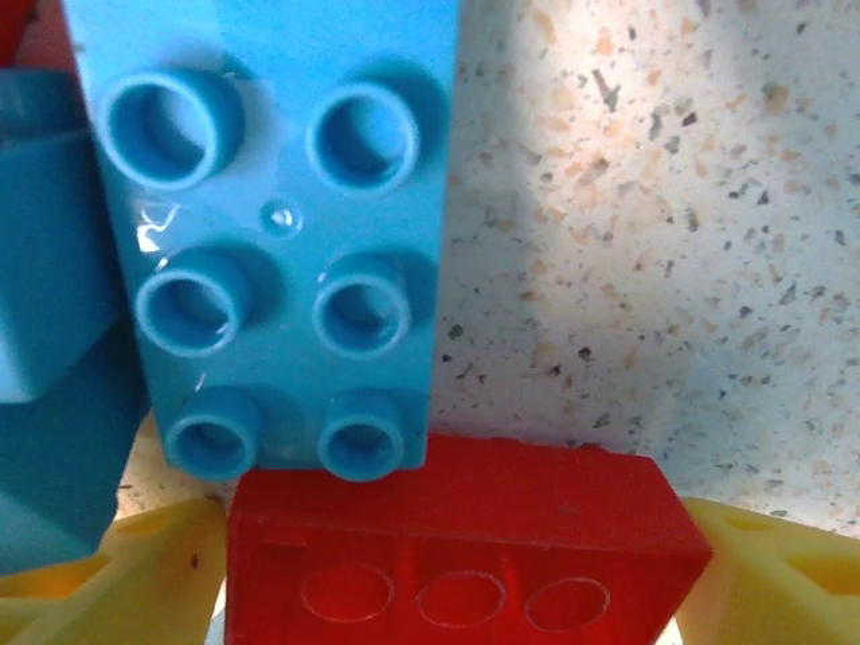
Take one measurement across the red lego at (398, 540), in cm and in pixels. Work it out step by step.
Physical size ~ 6.4 cm
Endpoints: (227, 540), (704, 540)
Apparent size = 704 - 227 = 477 px
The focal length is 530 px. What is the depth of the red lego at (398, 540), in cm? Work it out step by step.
Distance from the camera = focal length * physical size / apparent size = 530 * 6.4 / 477 = 7.1 cm
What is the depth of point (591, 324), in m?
0.080
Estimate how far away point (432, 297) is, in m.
0.055
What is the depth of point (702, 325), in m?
0.082
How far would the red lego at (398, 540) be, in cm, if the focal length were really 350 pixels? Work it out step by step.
Distance from the camera = focal length * physical size / apparent size = 350 * 6.4 / 477 = 4.7 cm
